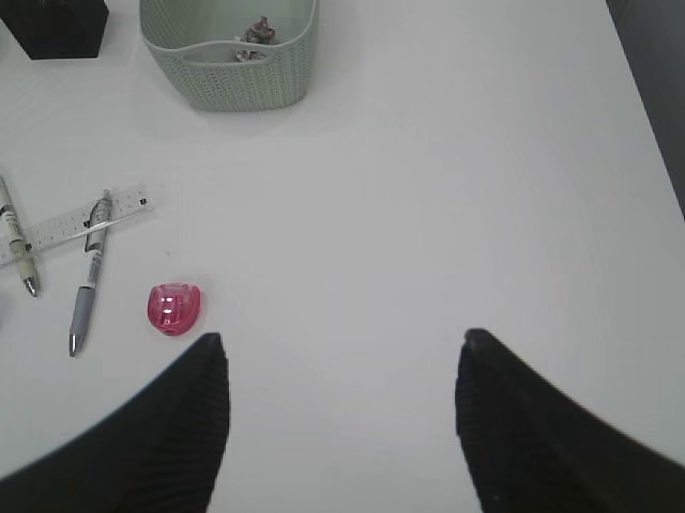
Input: Hit the basket at (231,79) from its left side, as seen in the image: would it move toward the picture's middle?
Output: Yes.
Input: If a horizontal line swept down the image from its top edge, which would it touch first, the ruler at (64,226) or the pink sharpener at (172,309)?
Output: The ruler.
Input: Which side edge of the image does the pink sharpener at (172,309) manage to be nearer to than the ruler at (64,226), right or left?
Output: Right.
Input: If you covered the right half of this photo with your hand, would most of the basket at (231,79) still be visible?
Output: Yes.
